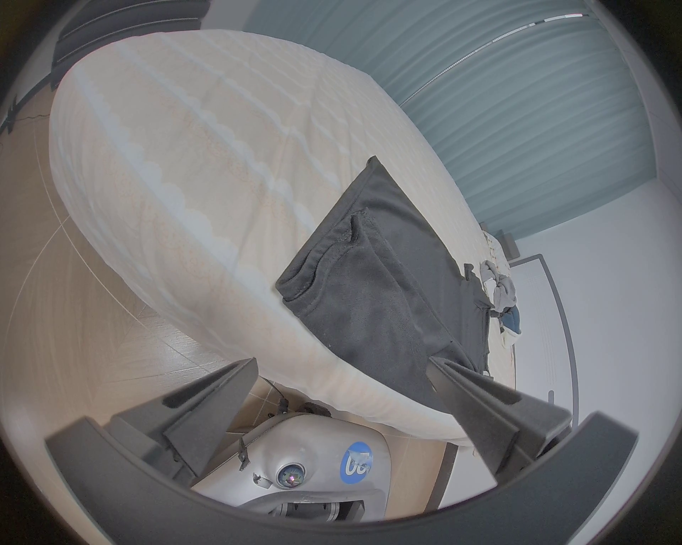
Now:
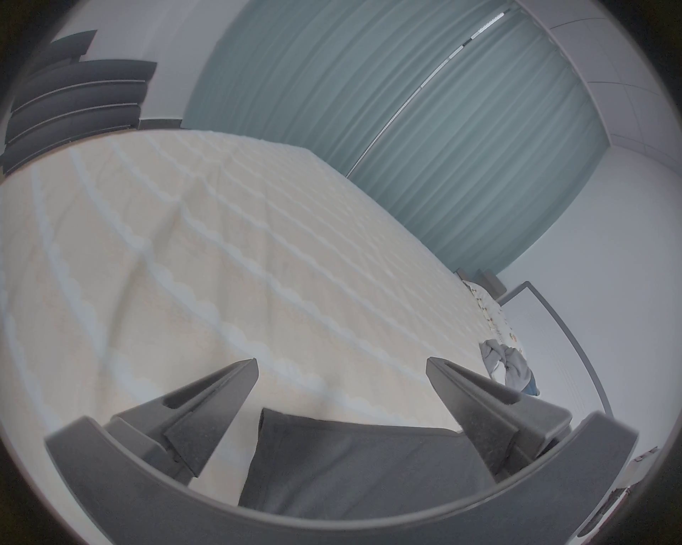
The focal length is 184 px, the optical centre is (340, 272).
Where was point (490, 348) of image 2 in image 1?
[487, 267]
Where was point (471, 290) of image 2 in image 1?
[487, 237]
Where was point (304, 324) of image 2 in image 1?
[379, 150]
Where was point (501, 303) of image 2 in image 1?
[510, 262]
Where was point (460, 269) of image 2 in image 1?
[483, 222]
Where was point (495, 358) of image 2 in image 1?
[489, 274]
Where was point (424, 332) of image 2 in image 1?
[439, 208]
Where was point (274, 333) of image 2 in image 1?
[368, 144]
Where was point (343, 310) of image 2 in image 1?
[396, 160]
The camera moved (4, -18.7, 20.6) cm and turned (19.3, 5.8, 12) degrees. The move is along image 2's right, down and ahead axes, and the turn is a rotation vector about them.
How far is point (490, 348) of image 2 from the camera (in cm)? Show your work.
In image 1: (487, 267)
Lens distortion: too large to triangulate
Estimated depth ~ 51.3 cm
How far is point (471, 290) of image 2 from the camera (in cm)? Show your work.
In image 1: (487, 237)
Lens distortion: too large to triangulate
Estimated depth ~ 124.3 cm
